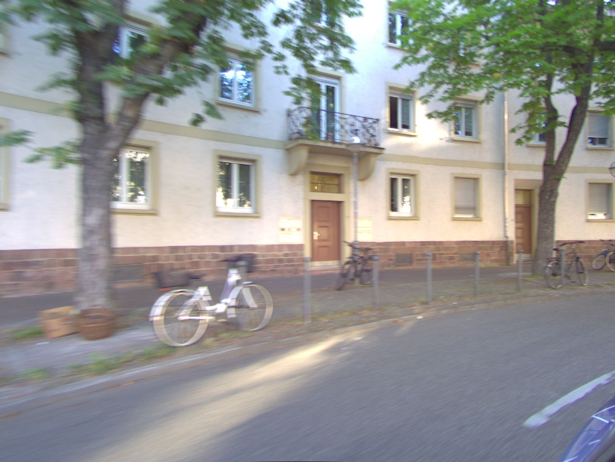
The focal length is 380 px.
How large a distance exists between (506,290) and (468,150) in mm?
7475

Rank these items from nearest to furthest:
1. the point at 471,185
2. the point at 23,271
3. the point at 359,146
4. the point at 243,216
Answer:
1. the point at 23,271
2. the point at 243,216
3. the point at 359,146
4. the point at 471,185

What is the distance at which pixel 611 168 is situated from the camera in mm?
16771

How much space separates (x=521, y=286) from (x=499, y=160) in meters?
7.57

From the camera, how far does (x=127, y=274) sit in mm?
9108

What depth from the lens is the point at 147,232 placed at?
30.8 ft

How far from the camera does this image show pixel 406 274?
11769mm

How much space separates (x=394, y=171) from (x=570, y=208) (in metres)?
8.43

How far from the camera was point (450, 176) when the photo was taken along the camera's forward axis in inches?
582

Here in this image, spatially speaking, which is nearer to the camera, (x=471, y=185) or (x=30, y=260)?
(x=30, y=260)

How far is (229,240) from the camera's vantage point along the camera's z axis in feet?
35.1

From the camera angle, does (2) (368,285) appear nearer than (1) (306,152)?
Yes

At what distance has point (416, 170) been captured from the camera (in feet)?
46.5

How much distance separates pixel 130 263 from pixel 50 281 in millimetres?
1664

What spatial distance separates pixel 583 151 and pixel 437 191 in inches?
291

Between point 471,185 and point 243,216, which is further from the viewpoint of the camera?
point 471,185

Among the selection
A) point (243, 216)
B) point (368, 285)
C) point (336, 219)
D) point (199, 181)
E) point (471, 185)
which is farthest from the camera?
point (471, 185)

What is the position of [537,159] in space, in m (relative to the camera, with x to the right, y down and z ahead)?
(9.58, -2.85, 16.10)

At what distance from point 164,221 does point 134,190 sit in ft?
3.70

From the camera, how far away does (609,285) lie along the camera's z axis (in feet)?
33.1

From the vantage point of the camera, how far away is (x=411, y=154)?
14.1m

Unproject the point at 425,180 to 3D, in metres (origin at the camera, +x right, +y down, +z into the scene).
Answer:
(4.41, -1.83, 14.38)

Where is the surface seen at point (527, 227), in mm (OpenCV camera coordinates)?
(9573, -164, 16857)
